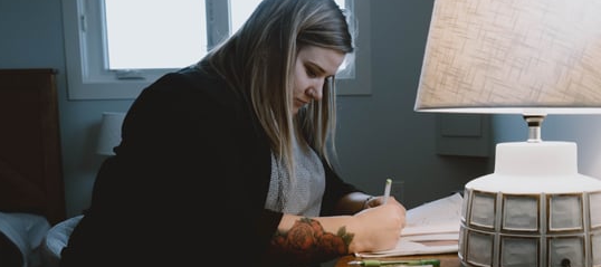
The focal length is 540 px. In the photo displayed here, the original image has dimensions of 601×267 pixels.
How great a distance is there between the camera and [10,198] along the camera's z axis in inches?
95.3

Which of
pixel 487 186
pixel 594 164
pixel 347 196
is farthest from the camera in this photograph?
pixel 347 196

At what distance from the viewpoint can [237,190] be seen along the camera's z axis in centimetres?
87

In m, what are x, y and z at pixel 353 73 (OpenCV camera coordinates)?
(0.24, -0.28, 2.45)

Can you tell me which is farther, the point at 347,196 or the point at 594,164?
the point at 347,196

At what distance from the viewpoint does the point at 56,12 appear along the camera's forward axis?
2541 millimetres

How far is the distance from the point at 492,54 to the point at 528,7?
0.20 feet

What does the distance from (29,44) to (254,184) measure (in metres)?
2.06

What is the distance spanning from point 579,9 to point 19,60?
2570 millimetres

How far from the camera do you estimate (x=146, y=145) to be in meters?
0.91

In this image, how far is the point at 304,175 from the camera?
1.20m

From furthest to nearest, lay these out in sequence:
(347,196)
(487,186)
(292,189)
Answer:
(347,196), (292,189), (487,186)

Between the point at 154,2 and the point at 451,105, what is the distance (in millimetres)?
2260

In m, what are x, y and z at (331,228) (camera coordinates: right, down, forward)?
(0.05, 0.16, 0.89)

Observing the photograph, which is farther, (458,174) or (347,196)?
(458,174)

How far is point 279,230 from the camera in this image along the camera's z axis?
0.88 metres

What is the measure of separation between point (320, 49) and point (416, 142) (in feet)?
4.63

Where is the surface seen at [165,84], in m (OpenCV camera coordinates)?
(-0.23, -0.09, 0.95)

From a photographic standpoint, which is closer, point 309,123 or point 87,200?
point 309,123

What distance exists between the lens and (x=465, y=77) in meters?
0.59

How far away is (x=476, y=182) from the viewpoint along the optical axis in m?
0.69

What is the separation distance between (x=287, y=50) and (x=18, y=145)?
74.0 inches

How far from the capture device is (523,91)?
556mm
